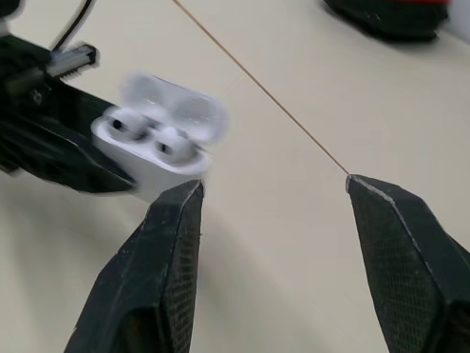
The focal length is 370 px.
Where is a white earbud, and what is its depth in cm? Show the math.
Position in the image: (175, 148)
Edges: (158, 132), (187, 160)
Size in pixels = sqrt((187 - 158)**2 + (160 - 132)**2) = 40 px
True size ~ 1.7 cm
Depth = focal length * true size / size in pixels = 370 * 1.7 / 40 = 15.7 cm
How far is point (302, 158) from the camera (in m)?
0.340
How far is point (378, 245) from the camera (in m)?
0.081
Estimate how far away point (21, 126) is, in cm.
16.3
